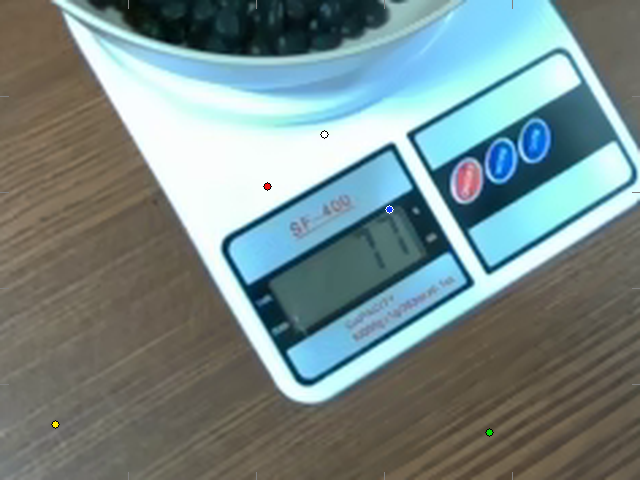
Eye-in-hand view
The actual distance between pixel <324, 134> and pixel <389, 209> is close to 1.3 inches.
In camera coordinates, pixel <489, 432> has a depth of 12.1 inches.
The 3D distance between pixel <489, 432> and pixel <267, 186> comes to 4.5 inches.
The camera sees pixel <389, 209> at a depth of 11.6 inches.
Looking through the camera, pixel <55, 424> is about 11.7 inches away.
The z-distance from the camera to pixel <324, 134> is 11.6 inches.
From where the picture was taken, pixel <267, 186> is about 11.4 inches away.
